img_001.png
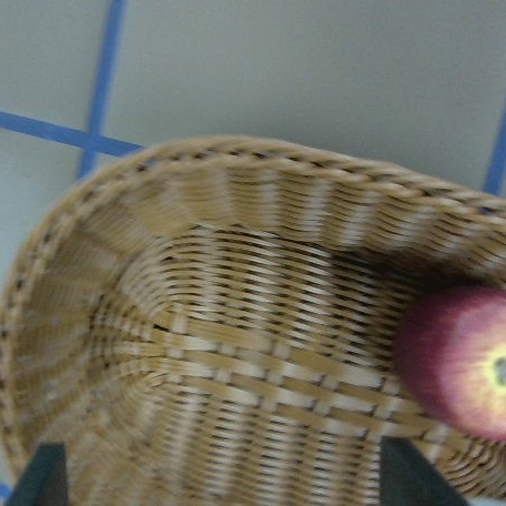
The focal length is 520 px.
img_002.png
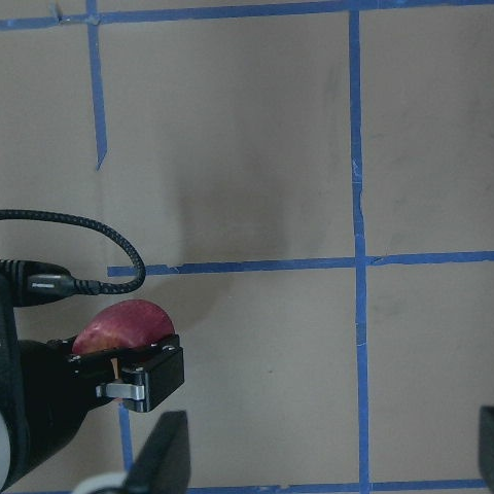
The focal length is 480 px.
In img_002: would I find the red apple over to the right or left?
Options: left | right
left
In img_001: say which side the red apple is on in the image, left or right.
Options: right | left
right
